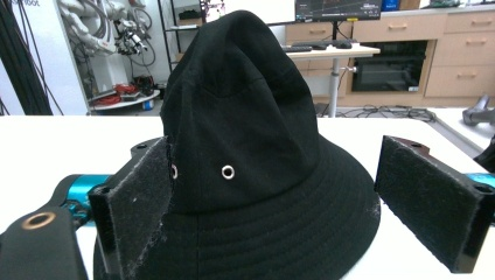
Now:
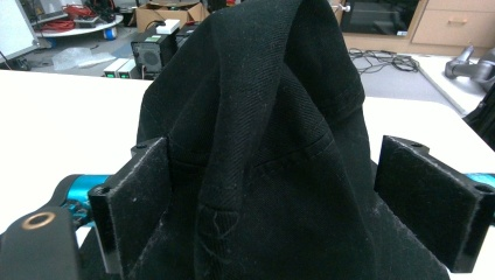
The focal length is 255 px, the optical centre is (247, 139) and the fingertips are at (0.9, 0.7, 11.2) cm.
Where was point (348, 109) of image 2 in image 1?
[285, 78]
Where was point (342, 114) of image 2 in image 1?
[281, 80]
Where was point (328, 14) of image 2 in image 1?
[264, 29]
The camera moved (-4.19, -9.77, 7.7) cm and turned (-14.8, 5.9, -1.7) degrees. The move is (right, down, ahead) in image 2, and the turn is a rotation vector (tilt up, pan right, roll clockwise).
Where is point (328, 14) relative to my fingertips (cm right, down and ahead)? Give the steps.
Same point in image 1: (264, 29)
Lens distortion: small
Without the rotation = (264, 29) rotated by (14.8, -5.9, 1.7) degrees = (243, -61)
Parallax in x = 243 - 328 = -85 px
Pixels from centre = 243 - 247 = -4 px
Depth = (focal length * move right - pixels from centre * move ahead) / parallax = (255 * (-4.19) - (-4) * 7.7) / (-85) = (-1068.45 - (-30.8)) / (-85) = -1037.65 / (-85) = 12.2 cm
Right of the camera = (x - centre x) * depth / focal length = (328 - 247) * 12.2 / 255 = 3.9 cm
Down from the camera = (y - centre y) * depth / focal length = (14 - 139) * 12.2 / 255 = -6.0 cm
Offset = (right, down, depth) - fingertips = (3.9, -6.0, 12.2) - (0.9, 0.7, 11.2) = (3.0, -6.7, 1.0) cm
Between the fingers? no
